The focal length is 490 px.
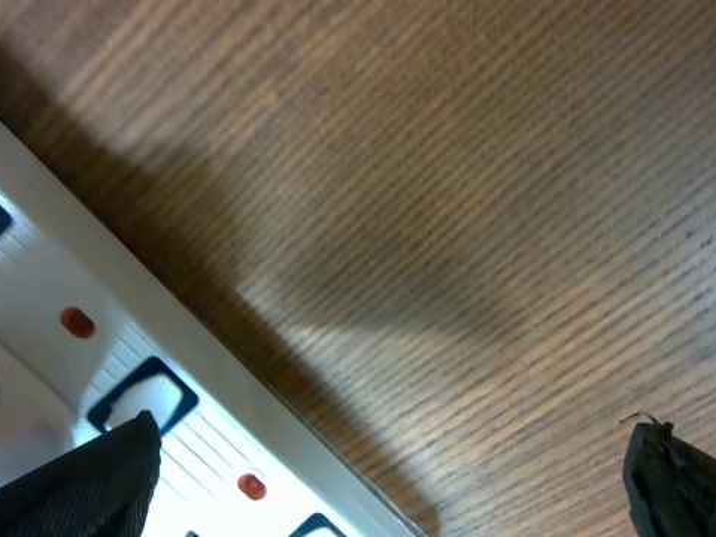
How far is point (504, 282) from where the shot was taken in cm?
11.3

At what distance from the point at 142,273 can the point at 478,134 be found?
8.6 centimetres

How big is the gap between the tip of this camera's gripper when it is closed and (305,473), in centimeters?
3.5

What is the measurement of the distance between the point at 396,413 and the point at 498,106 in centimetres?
8.1

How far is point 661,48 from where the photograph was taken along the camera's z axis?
94 millimetres

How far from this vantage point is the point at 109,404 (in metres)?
0.111

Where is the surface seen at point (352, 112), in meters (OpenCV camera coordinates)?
(-0.001, -0.035, 0.107)

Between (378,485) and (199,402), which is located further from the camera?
(378,485)

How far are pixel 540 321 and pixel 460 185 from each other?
1.52 inches

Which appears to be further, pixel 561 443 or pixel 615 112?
pixel 561 443

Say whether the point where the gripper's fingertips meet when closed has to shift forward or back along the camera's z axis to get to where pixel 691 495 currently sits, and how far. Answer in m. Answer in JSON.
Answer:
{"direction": "back", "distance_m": 0.023}

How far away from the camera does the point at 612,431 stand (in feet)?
0.396

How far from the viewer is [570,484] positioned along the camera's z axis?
0.127 meters

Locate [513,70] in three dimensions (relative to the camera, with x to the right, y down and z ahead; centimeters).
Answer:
(3.3, -4.2, 10.0)

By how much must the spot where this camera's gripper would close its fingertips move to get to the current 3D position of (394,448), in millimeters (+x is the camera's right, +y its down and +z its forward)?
(3, 14, 37)

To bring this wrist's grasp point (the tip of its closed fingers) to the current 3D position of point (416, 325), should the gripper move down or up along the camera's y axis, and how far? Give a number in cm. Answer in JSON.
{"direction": "up", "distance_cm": 2.0}

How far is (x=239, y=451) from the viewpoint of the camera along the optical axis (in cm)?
11.6

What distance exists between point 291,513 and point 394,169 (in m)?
0.086

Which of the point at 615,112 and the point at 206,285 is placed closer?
the point at 615,112

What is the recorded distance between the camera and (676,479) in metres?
0.075

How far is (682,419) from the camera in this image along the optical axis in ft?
0.383

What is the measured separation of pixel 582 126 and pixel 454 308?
50 millimetres

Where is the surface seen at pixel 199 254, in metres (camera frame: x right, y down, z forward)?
(-0.039, -0.004, 0.123)

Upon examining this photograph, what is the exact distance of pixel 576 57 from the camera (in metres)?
0.097

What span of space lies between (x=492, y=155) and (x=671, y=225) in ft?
0.143
